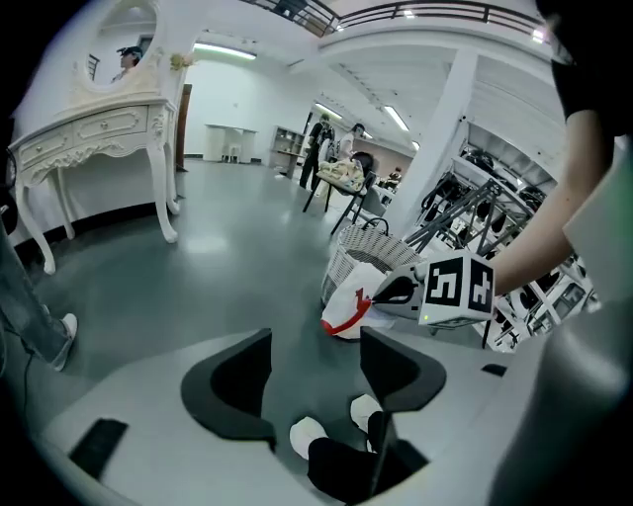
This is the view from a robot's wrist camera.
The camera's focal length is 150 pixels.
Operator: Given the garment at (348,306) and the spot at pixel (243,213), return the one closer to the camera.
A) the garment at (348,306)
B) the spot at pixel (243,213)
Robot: A
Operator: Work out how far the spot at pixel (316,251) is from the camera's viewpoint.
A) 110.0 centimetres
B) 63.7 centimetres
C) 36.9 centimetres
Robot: A
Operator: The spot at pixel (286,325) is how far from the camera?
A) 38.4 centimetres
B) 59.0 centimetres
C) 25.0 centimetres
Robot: B
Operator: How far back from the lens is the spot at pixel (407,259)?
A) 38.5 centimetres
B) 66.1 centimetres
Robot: B
